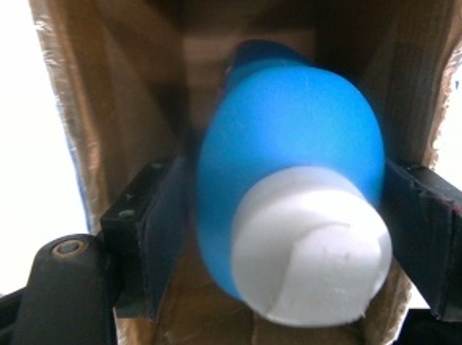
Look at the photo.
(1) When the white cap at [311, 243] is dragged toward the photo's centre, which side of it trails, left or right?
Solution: right
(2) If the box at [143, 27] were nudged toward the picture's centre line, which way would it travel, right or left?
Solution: right
